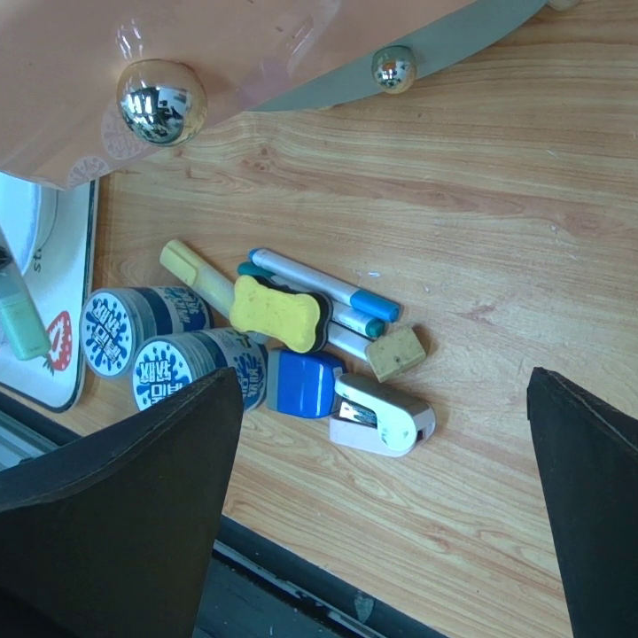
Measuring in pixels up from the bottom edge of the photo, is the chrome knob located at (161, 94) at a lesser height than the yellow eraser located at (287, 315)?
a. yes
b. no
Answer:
b.
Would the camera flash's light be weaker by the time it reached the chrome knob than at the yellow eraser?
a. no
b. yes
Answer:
a.
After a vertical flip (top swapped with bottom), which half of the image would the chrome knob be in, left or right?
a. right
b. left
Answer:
b.
